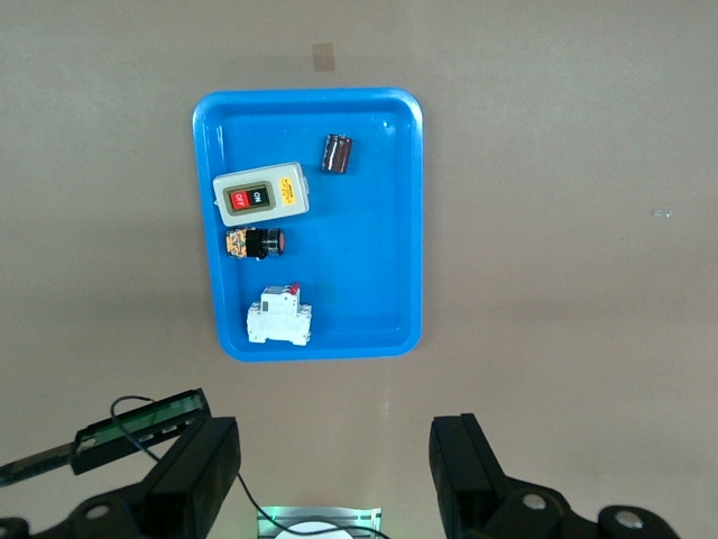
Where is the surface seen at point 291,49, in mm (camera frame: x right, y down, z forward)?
(-83, -259, 500)

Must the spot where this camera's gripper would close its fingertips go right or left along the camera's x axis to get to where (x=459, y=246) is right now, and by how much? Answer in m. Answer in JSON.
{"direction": "right", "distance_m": 0.137}

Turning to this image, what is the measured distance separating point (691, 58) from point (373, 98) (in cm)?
38.7

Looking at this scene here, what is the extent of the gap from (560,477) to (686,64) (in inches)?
23.50

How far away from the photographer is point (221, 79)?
19.91 inches

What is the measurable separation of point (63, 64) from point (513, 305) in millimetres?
628

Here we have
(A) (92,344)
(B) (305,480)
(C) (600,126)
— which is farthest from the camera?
(B) (305,480)

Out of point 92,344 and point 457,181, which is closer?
point 457,181

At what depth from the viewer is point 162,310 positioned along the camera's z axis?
0.579m

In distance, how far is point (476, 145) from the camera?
53.6cm

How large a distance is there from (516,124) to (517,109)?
0.017 metres

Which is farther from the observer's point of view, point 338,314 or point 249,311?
point 338,314

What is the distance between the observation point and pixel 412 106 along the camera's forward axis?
49.2 cm

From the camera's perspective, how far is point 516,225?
1.856 ft

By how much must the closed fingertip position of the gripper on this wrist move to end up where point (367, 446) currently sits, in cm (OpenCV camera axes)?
(1.7, 19.4, 48.3)

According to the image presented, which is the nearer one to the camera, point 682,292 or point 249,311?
point 249,311

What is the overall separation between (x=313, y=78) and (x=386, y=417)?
0.466 meters

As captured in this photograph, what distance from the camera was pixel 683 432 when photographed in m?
0.662

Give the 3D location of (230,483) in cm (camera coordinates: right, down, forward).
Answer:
(-4.5, 7.1, 14.6)

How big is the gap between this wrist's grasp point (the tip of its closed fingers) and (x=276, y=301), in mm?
393

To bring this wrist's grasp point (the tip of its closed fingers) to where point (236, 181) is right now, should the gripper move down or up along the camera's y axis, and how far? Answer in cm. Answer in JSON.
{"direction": "up", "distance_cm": 16.6}

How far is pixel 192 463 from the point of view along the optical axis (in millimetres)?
132

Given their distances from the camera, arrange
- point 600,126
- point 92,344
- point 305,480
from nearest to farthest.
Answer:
point 600,126
point 92,344
point 305,480

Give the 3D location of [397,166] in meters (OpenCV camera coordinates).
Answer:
(0.043, -0.133, 0.539)

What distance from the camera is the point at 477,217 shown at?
561 mm

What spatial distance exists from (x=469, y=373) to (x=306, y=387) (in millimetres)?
233

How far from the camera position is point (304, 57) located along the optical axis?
1.649 feet
